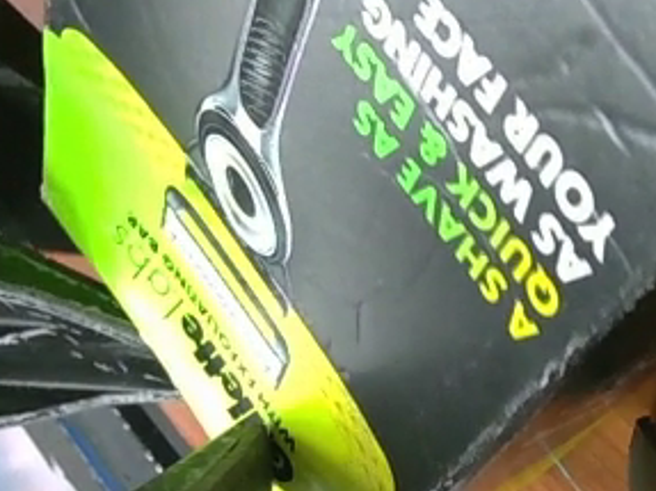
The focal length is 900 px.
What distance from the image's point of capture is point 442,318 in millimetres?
96

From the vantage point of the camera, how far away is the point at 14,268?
171 millimetres

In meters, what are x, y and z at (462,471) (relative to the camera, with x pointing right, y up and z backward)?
(0.016, -0.027, -0.104)

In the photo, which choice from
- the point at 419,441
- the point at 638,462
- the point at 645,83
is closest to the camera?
the point at 645,83

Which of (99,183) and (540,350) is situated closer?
(540,350)

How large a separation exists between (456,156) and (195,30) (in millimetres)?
44

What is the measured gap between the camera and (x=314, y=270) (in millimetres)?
111

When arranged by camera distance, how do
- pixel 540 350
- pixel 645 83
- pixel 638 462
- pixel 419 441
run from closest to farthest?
pixel 645 83
pixel 540 350
pixel 419 441
pixel 638 462

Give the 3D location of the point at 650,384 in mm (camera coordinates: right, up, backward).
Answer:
(53, -23, -140)

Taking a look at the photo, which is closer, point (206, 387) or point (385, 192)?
point (385, 192)

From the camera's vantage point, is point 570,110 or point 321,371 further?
point 321,371

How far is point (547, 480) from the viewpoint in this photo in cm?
17.1

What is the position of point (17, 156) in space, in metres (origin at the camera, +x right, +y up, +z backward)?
(-0.061, 0.017, -0.192)

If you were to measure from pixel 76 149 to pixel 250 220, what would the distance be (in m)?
0.054

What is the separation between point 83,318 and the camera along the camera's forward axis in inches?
6.91

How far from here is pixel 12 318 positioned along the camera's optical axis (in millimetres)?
180

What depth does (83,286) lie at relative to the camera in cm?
17.7

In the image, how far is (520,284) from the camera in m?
0.084

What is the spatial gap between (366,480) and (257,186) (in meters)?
0.042

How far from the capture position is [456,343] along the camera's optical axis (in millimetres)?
96

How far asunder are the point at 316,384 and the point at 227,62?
0.043 m

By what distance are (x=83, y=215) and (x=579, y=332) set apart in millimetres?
113

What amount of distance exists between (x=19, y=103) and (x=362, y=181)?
11.0 cm
